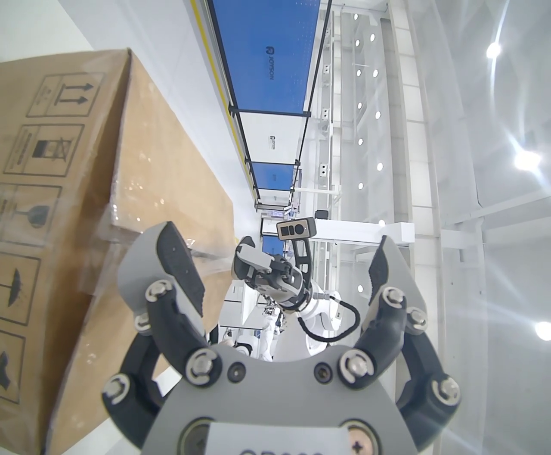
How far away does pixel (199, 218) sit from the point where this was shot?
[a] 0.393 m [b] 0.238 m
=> b
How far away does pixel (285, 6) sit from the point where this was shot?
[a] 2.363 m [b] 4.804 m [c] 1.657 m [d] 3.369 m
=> c
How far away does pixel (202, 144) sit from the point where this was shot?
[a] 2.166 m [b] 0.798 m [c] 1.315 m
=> a
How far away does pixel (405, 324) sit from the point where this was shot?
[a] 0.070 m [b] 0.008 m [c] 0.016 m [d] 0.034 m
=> a
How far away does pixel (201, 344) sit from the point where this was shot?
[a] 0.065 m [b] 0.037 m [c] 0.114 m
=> a
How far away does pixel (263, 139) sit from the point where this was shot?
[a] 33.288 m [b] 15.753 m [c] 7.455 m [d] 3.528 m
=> d
